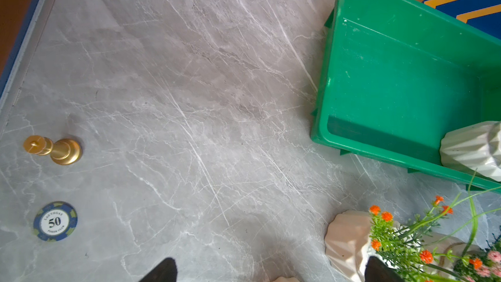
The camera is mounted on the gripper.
Input: Suppose a robot must pull the green tray seen at x=418, y=76, not push it, so it lines up with the image centre. Which side of the green tray seen at x=418, y=76 should the gripper hold, left or right? Format: JSON
Output: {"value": "left"}
Input: Turning the image 90 degrees clockwise, in which half would the green tray seen at x=418, y=76 land, bottom or top? Format: JSON
Output: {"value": "bottom"}
